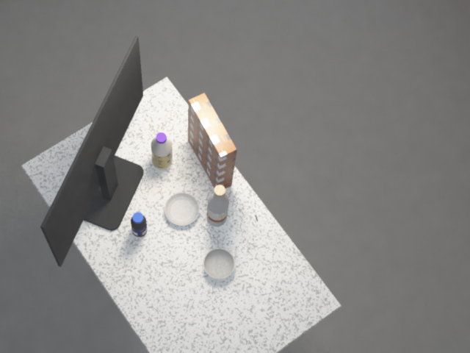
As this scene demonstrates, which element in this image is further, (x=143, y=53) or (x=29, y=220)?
(x=143, y=53)

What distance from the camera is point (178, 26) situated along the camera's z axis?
3.747 m

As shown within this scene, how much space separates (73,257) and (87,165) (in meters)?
1.061

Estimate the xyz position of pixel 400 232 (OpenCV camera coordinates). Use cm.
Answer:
(62.6, 21.0, 348.4)

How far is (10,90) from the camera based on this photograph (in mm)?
3604

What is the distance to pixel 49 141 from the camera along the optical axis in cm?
353.6

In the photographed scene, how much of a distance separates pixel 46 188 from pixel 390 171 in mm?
1437

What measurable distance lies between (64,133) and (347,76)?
1.144 m

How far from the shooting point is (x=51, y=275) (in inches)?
131.86

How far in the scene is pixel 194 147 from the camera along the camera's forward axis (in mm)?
2746

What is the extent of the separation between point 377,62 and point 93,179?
162.6cm

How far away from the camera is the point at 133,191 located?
2.722 meters

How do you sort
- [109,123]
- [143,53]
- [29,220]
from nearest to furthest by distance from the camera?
1. [109,123]
2. [29,220]
3. [143,53]

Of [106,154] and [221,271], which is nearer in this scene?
[106,154]

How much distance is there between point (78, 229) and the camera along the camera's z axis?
2.570 m

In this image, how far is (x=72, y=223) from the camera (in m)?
2.472

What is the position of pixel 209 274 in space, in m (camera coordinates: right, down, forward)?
(-0.072, 0.280, 2.629)
